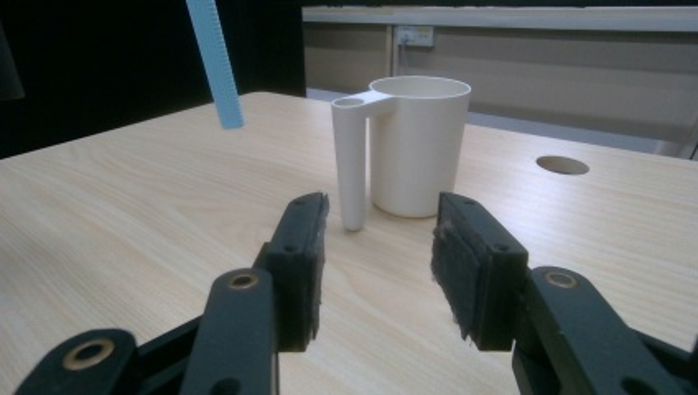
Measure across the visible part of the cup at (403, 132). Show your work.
Real span ≈ 11.6 cm
Endpoints: (399, 78), (411, 216)
Apparent span = √((411 - 399)² + (216 - 78)²) = 139 px
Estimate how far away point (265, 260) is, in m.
0.072
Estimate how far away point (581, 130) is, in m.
1.461
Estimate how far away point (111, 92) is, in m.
0.780
